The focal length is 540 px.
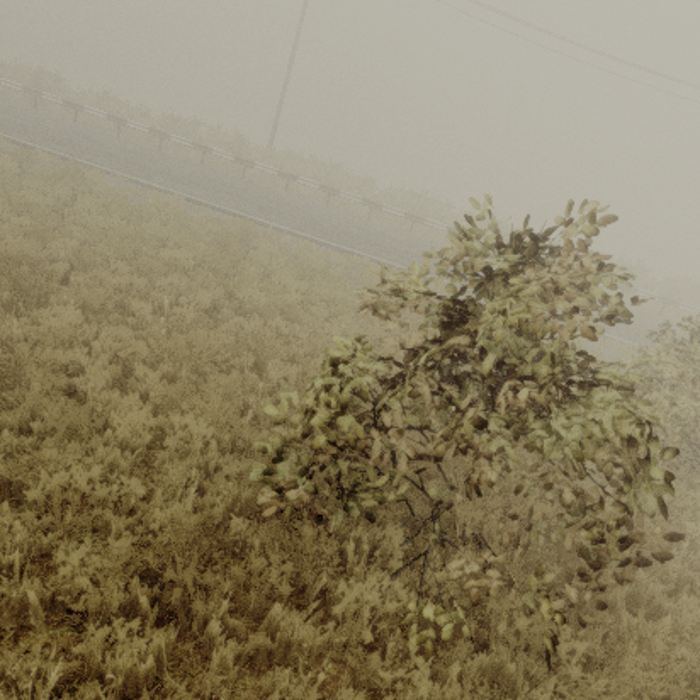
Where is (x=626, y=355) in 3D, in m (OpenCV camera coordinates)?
(7.85, 0.15, 14.70)

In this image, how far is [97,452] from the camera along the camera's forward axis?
18.9 feet

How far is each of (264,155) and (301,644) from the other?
25624 mm

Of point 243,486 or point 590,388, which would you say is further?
point 243,486

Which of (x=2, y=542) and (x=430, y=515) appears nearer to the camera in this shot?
(x=2, y=542)

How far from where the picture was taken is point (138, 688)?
13.2ft

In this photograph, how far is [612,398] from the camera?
433cm

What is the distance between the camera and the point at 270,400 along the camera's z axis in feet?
25.4

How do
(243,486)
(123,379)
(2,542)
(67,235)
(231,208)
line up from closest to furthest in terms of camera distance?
(2,542), (243,486), (123,379), (67,235), (231,208)

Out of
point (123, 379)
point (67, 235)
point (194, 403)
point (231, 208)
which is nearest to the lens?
point (194, 403)

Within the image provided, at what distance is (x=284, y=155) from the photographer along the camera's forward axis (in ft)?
88.8

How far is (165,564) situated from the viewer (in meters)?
4.84

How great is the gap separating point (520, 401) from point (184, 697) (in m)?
3.17

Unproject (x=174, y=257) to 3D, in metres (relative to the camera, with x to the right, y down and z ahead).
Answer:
(-3.52, -1.91, 11.44)

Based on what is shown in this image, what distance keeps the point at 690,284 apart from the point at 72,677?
109 feet

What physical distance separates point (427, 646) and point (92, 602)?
260 centimetres

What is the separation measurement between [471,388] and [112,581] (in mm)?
3285

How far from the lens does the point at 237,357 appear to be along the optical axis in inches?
329

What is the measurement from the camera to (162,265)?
37.3ft

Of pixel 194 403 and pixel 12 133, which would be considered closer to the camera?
pixel 194 403

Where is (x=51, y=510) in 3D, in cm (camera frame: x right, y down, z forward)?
(-270, 146, 532)

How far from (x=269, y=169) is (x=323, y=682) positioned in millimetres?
23267
